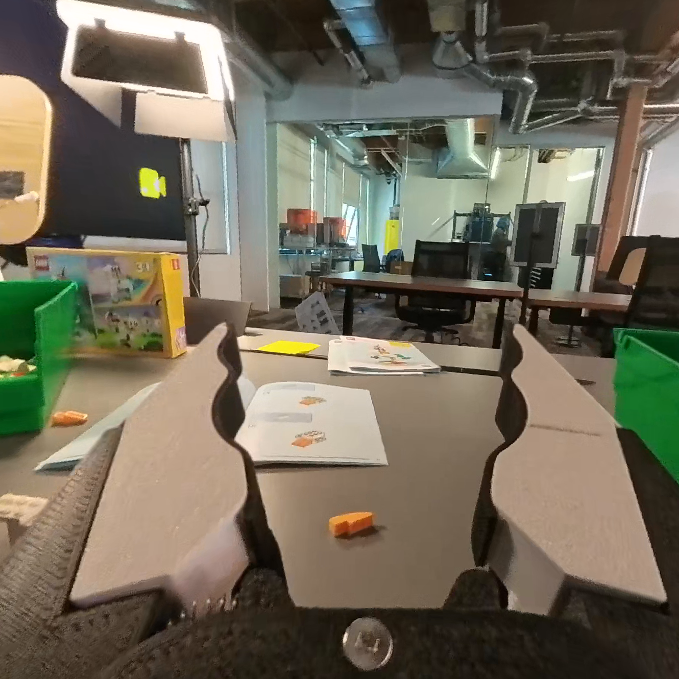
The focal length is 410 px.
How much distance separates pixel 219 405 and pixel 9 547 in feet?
0.700

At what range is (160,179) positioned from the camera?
2.314m

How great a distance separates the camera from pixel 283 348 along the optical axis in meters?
0.665

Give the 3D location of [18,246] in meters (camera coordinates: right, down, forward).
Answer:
(-1.151, -0.327, 1.609)

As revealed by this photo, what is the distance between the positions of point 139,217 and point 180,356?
1.867m

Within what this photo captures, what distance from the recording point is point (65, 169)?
6.012 feet

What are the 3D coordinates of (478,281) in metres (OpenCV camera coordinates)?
(0.962, -0.388, 2.771)

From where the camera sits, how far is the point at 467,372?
0.553 metres

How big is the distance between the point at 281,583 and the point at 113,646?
0.022m

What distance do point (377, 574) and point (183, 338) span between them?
19.72 inches

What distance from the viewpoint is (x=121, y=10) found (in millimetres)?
610

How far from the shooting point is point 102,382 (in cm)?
49.0

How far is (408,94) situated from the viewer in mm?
4828

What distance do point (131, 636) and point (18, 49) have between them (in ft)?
7.274

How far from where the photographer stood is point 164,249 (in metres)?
4.467

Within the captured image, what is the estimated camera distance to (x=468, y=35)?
4.101 metres

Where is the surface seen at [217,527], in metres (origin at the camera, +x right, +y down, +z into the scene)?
(-0.020, 0.031, 0.068)

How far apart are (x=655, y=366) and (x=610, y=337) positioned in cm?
197.3
